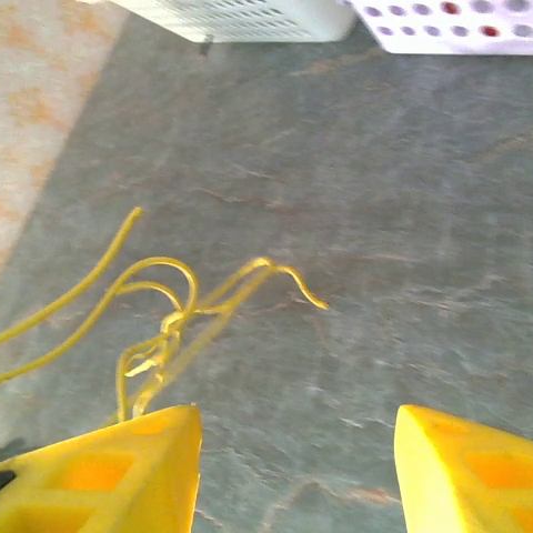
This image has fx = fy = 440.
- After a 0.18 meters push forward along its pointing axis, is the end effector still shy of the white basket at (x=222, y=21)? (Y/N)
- Y.
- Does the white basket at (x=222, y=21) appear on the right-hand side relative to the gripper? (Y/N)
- N.
